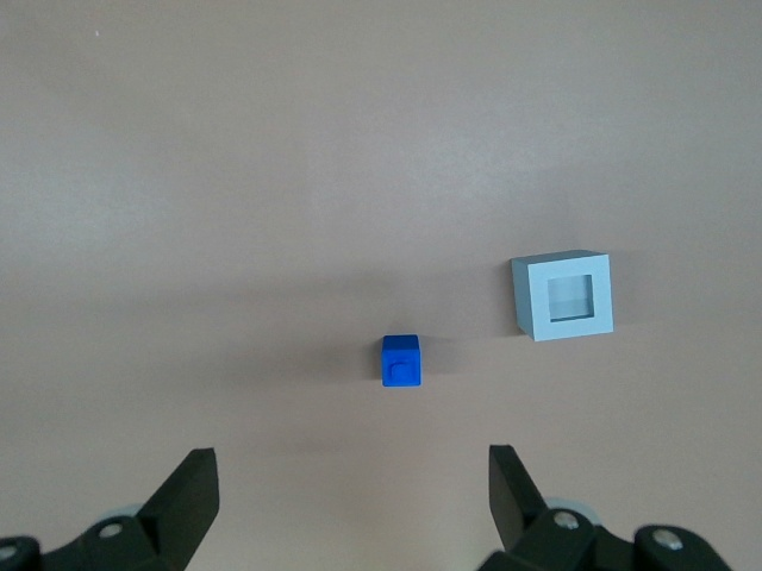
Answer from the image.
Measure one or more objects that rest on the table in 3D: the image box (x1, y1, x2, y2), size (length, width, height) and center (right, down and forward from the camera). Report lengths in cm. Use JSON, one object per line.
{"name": "blue block", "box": [511, 250, 613, 341], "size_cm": [10.0, 9.7, 7.8], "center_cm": [21.4, 0.6, 55.8]}
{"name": "blue block", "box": [382, 334, 421, 388], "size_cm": [4.7, 4.4, 7.8], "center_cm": [2.6, 9.1, 57.8]}

